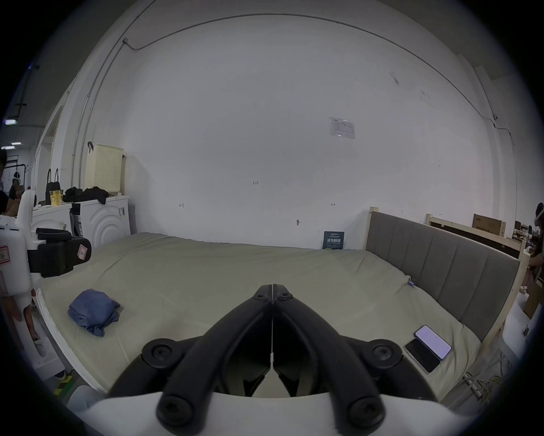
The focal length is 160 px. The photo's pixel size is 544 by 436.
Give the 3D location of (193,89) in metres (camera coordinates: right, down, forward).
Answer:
(-0.736, -1.203, 1.066)

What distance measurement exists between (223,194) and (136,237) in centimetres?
83.5

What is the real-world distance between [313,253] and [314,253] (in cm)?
1.3

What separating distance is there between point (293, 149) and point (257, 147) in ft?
0.901

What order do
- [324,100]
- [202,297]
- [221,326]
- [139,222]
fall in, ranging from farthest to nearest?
[139,222] → [324,100] → [202,297] → [221,326]

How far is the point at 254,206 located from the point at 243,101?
0.882 m

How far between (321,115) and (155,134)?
60.00 inches

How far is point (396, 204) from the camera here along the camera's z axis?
3.856 ft

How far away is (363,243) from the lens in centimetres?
123.0

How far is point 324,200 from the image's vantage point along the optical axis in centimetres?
120.0

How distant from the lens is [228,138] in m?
1.147

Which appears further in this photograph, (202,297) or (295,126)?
(295,126)

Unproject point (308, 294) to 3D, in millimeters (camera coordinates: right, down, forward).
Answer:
(147, 309, 596)

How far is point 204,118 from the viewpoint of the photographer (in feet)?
3.674

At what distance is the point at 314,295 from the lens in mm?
591

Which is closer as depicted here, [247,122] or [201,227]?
[247,122]

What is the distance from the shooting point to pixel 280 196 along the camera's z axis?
47.52 inches

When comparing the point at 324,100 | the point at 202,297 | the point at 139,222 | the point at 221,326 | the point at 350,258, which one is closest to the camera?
the point at 221,326

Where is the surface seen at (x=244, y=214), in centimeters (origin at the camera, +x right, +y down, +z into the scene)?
(-21.6, -3.0, 123.6)

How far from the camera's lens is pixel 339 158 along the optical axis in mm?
1142

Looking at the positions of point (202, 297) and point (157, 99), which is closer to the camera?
point (202, 297)

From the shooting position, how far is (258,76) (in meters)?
1.039

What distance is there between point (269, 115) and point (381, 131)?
39.12 inches
